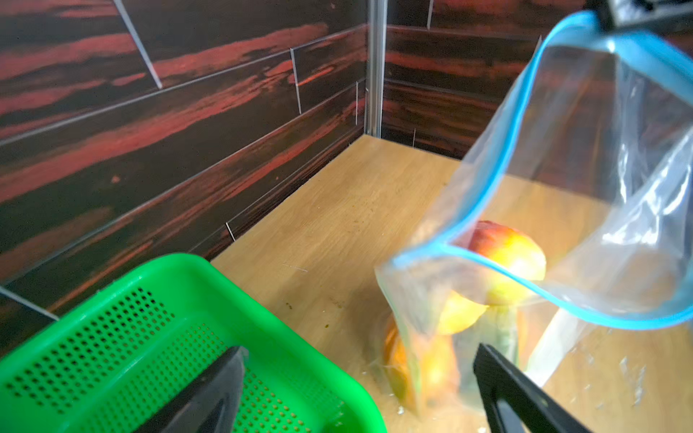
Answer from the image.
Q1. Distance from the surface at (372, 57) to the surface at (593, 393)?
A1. My estimate is 71.6cm.

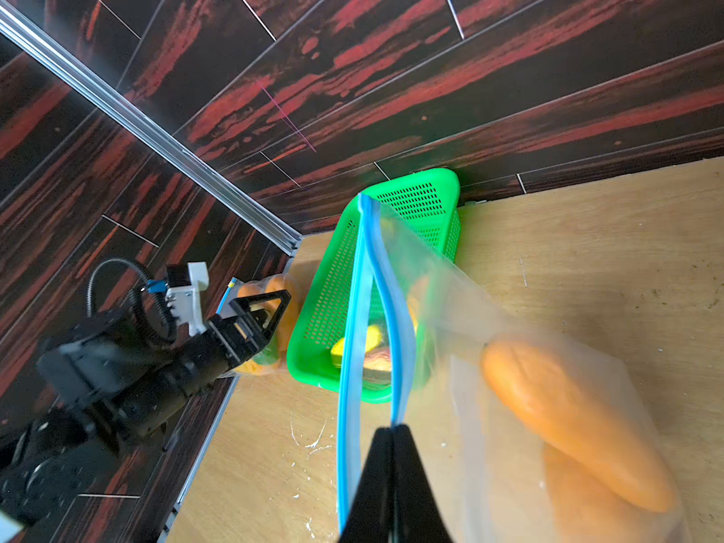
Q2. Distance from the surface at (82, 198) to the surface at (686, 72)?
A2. My estimate is 97.1cm.

